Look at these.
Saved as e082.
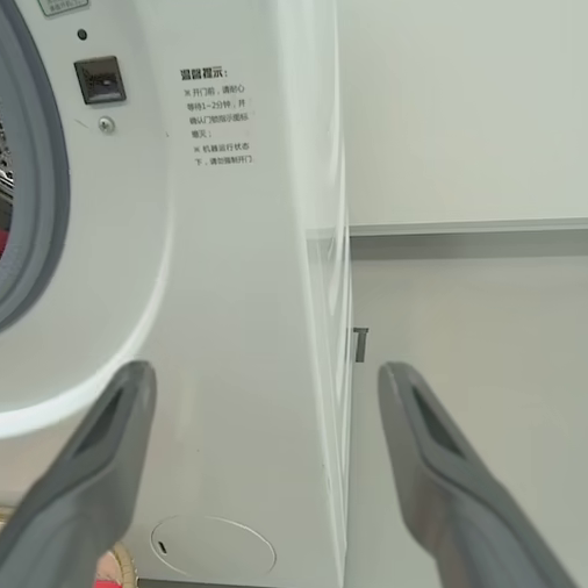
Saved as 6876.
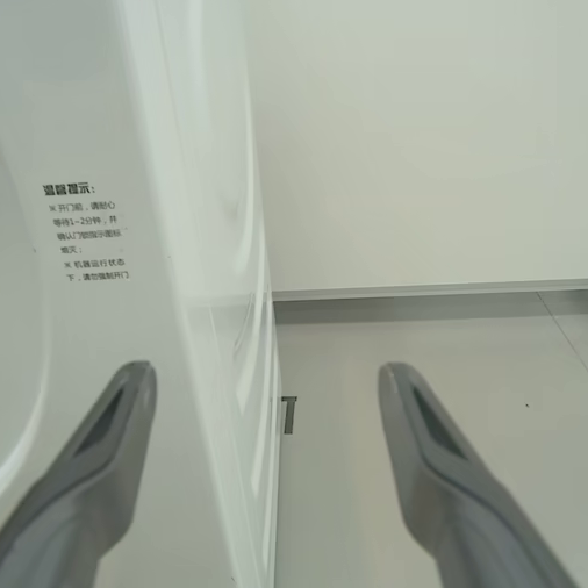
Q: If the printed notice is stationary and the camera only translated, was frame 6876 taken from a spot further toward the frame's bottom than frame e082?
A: no
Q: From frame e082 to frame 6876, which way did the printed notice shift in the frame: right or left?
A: left
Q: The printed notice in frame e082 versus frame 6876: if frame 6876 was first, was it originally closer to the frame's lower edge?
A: yes
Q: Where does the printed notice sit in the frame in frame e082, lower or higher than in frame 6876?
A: higher
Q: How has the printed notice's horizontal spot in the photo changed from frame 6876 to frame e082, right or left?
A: right
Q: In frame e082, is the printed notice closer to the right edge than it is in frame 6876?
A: yes
